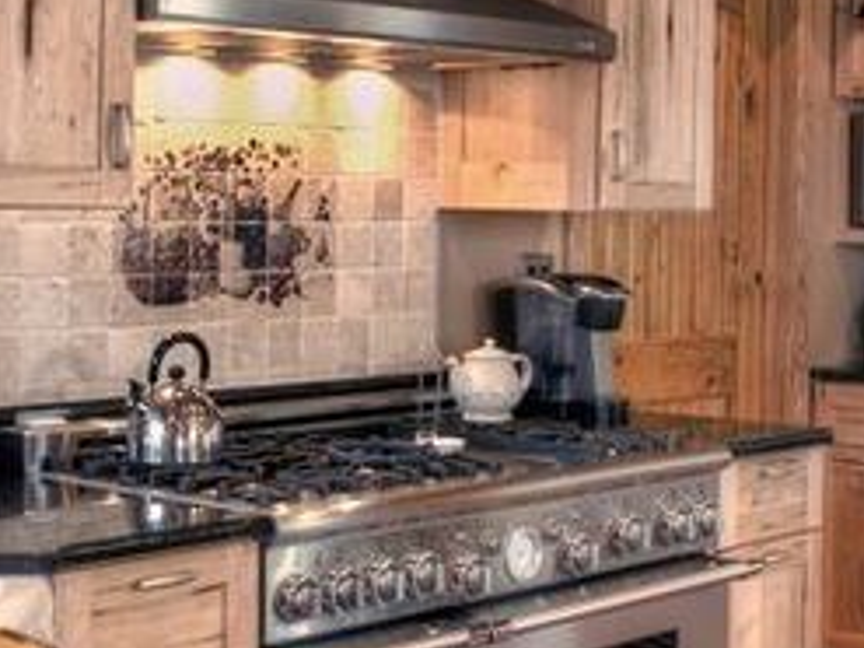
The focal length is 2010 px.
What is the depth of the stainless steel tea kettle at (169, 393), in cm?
347.9
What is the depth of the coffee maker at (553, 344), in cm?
445.7
